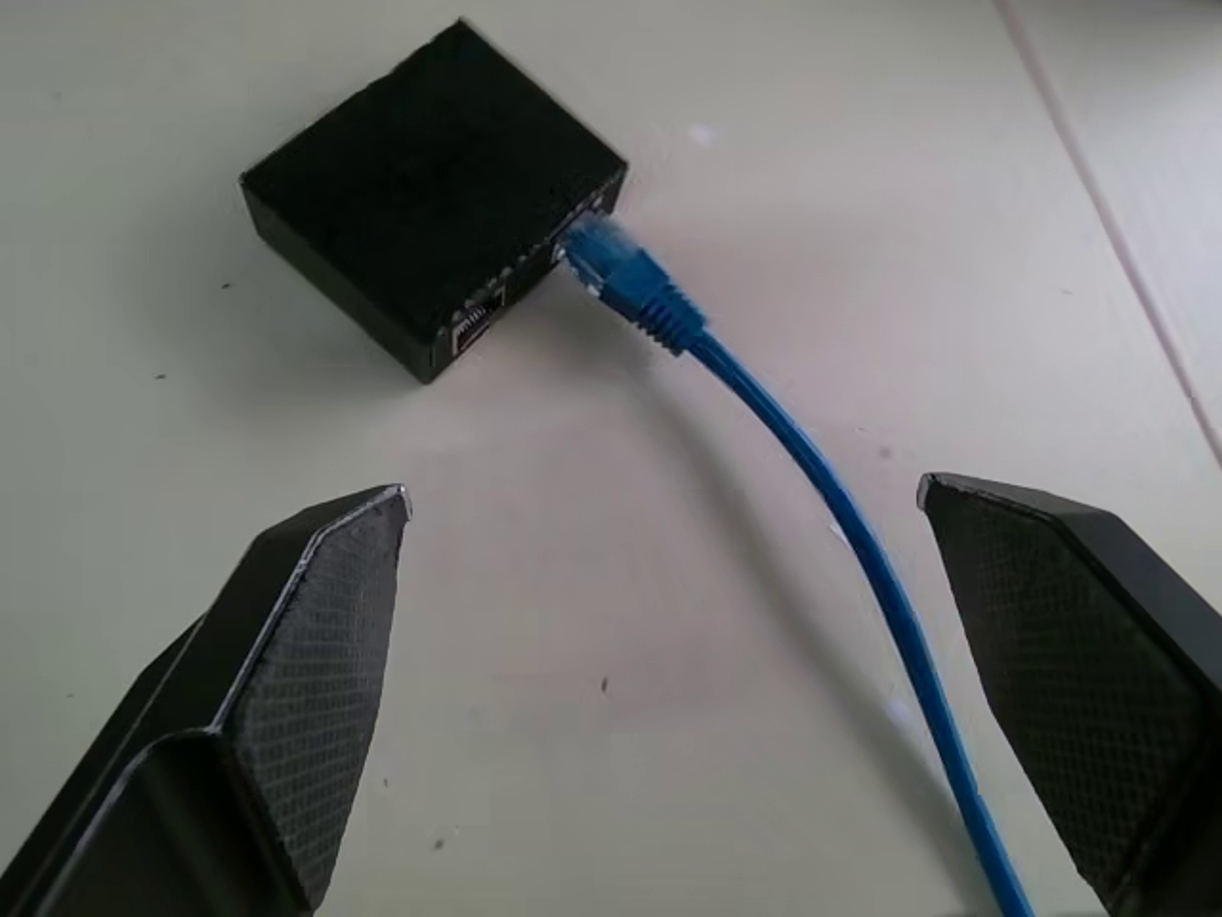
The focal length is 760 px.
<question>Width across the small matte-black plastic box, please.</question>
<answer>~6.0 cm</answer>
